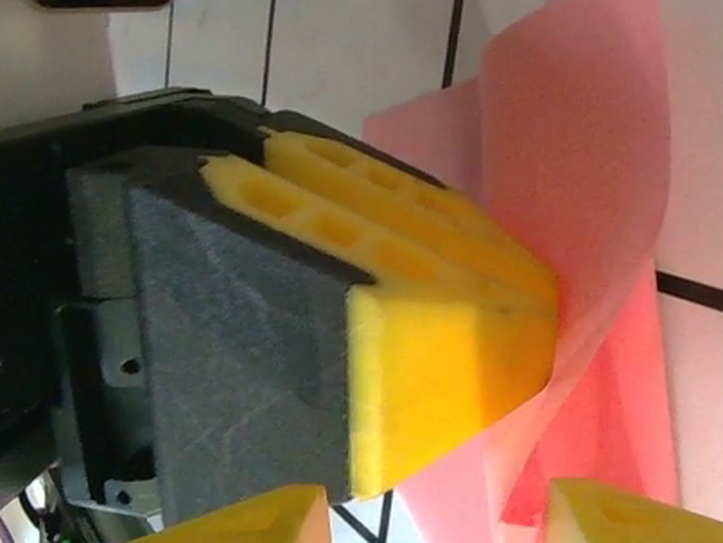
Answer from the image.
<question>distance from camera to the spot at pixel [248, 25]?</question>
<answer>around 0.269m</answer>
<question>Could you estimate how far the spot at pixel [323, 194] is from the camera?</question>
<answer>around 0.129m</answer>
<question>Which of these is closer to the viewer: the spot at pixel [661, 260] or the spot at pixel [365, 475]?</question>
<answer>the spot at pixel [365, 475]</answer>
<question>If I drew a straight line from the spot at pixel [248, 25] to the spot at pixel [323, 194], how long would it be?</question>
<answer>around 0.164m</answer>
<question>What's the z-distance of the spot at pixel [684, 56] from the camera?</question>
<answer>around 0.126m</answer>
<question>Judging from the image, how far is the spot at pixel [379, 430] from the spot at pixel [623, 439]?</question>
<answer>around 0.063m</answer>
